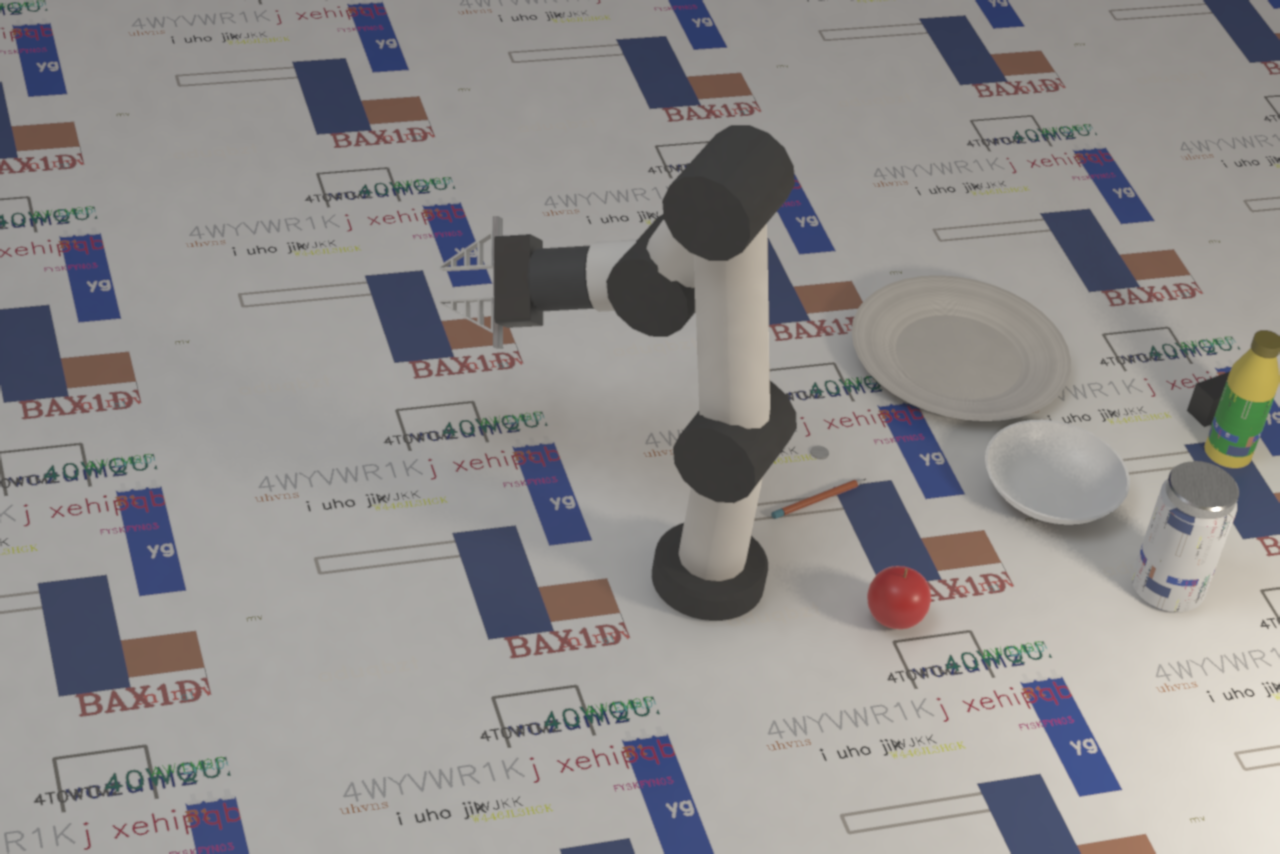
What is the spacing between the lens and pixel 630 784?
8.104 feet

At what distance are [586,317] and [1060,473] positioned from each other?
52.7 cm

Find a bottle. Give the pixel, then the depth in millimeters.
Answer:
[1245, 403], 2831 millimeters

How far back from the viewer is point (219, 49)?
127.02 inches

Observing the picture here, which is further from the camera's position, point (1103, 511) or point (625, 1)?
point (625, 1)

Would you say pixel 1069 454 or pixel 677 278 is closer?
pixel 677 278

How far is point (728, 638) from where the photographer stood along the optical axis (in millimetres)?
2619

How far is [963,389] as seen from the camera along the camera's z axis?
9.597 feet

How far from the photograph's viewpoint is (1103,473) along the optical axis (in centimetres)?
283.5

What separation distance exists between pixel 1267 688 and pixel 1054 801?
11.04 inches

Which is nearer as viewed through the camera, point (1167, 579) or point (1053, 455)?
point (1167, 579)

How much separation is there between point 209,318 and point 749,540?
0.64 metres

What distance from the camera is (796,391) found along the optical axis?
289.6 cm

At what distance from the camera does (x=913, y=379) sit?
9.601ft

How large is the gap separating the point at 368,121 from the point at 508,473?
0.59m

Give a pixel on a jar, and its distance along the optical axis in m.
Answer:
[1185,536], 2.644 m

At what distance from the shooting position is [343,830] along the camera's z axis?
2393 millimetres

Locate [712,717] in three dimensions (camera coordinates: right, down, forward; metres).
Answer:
(0.067, 0.268, 2.542)

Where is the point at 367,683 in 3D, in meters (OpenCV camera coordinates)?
(-0.249, 0.234, 2.522)
